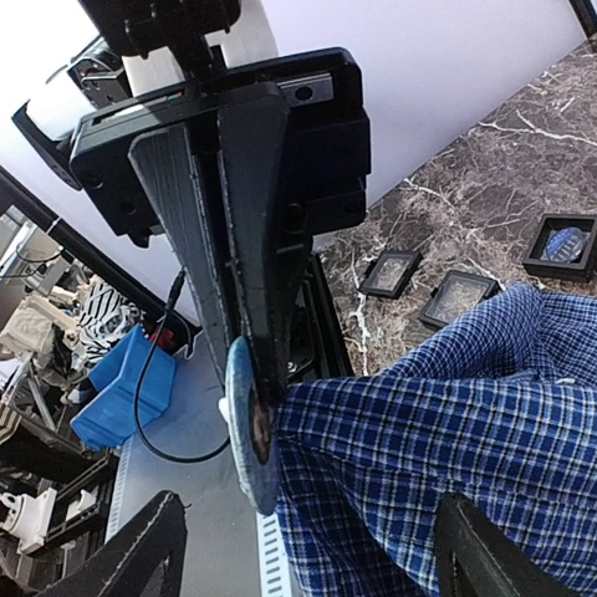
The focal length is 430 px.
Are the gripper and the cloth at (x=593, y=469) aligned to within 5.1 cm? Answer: No.
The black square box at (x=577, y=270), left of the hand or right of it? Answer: Right.
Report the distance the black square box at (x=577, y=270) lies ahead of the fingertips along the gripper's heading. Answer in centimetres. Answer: About 24.5 cm.
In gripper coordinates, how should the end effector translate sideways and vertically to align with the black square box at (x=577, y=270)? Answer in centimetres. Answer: 23.5 cm right, 3.1 cm down.
